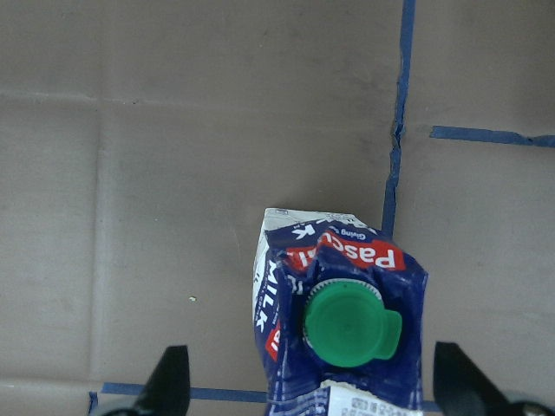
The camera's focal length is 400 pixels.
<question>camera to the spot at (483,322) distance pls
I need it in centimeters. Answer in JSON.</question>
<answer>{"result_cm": 35}</answer>
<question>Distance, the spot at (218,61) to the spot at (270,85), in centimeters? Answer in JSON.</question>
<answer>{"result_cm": 5}</answer>
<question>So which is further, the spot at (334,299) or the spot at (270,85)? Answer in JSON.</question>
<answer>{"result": "spot at (270,85)"}</answer>
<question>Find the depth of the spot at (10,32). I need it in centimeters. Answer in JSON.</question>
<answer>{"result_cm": 31}</answer>
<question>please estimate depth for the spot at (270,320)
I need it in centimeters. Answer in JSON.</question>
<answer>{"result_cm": 21}</answer>
